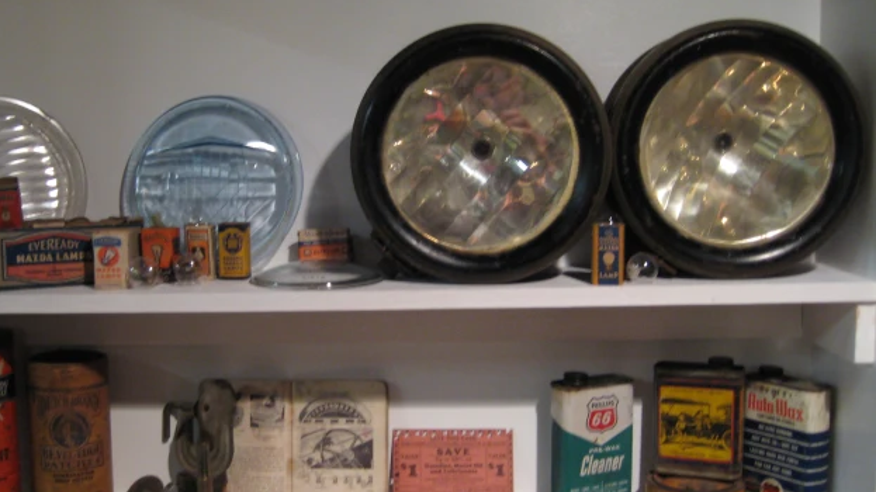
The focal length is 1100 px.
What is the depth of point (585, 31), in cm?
110.8
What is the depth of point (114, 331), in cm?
113.8
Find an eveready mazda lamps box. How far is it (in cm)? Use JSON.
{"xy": [31, 253], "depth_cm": 103.1}
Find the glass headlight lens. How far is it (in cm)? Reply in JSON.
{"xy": [480, 155], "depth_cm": 104.1}
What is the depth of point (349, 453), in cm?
110.5
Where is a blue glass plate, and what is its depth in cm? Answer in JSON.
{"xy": [217, 172], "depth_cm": 112.5}
